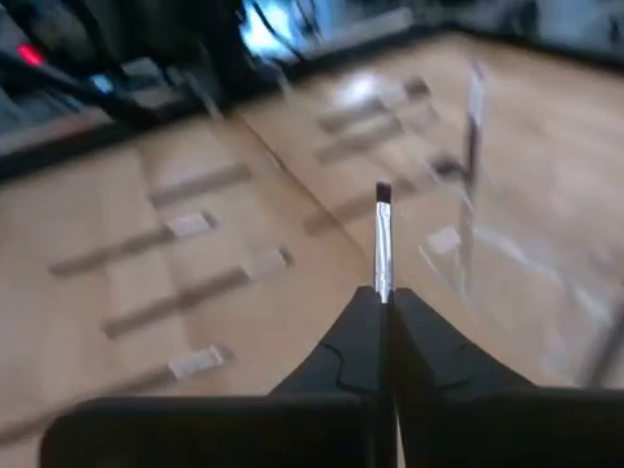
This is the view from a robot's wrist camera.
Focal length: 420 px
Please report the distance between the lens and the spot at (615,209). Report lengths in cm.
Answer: Roughly 29.8 cm.
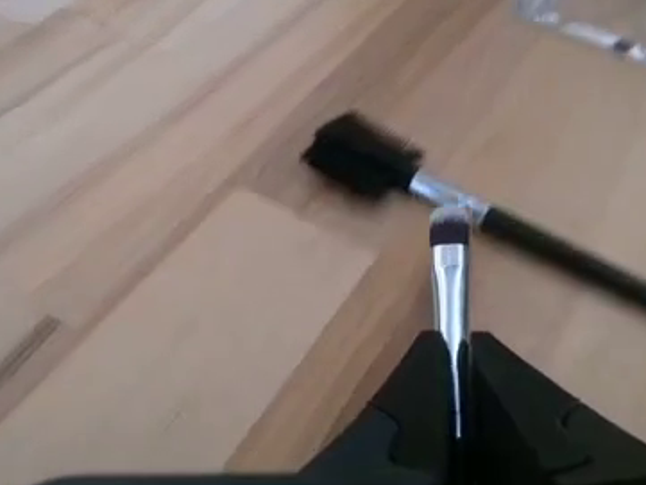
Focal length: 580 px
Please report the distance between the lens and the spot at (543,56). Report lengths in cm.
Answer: Roughly 17.1 cm.
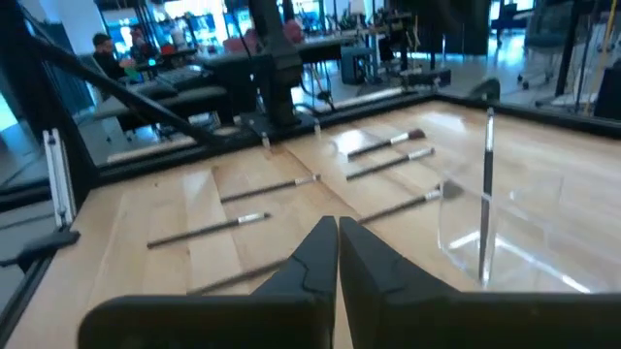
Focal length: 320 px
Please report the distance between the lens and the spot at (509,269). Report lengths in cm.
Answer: Roughly 25.4 cm.
